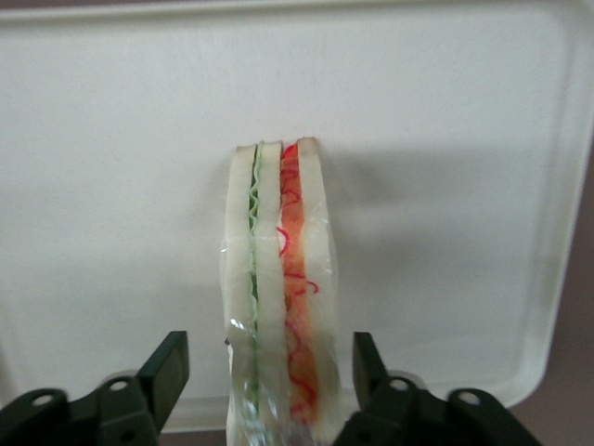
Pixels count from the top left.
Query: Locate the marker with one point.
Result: No marker in this image
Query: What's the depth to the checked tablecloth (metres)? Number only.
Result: Not in frame
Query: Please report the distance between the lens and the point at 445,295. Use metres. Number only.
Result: 0.238
